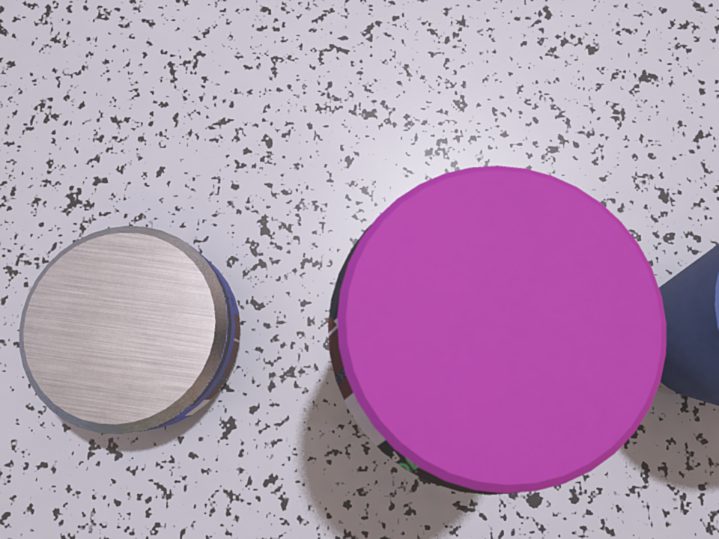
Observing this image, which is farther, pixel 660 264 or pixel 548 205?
pixel 660 264

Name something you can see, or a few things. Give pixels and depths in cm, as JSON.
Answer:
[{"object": "can", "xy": [128, 331], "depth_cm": 24.6}]

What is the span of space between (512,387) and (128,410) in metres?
0.17

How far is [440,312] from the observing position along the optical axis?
5.36 inches

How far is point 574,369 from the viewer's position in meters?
0.13

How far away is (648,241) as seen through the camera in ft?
0.94

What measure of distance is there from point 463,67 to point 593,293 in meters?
0.20

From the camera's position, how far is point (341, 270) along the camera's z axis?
0.16 m

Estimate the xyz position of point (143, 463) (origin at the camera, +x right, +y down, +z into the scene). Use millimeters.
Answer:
(-95, 85, 270)

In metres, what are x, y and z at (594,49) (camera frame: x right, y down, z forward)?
(0.117, -0.110, 0.307)

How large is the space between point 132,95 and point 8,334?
0.13 meters

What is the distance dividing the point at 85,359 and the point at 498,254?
7.08 inches

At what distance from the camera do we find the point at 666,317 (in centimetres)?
24.0

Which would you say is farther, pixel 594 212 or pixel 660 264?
pixel 660 264

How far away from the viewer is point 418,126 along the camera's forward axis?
29.9cm

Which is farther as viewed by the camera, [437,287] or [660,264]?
[660,264]

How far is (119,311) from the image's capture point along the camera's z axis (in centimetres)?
24.8

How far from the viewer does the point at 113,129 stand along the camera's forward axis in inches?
11.83
